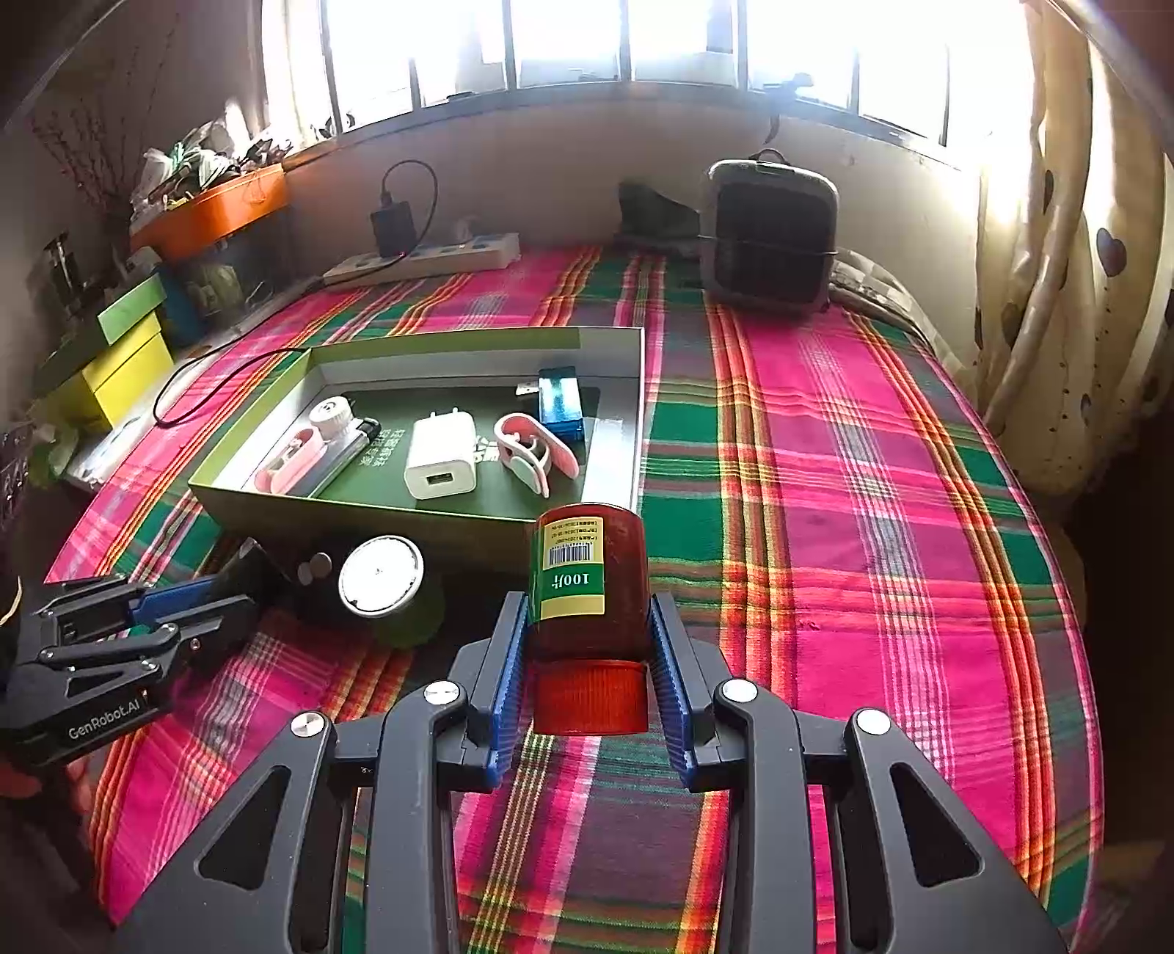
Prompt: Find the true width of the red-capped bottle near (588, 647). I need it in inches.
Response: ~1.0 in

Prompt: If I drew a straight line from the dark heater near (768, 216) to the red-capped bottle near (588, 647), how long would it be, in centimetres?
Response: ~35.5 cm

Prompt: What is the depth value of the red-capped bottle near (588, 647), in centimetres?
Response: ~9.5 cm

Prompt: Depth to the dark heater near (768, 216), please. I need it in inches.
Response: ~11.5 in

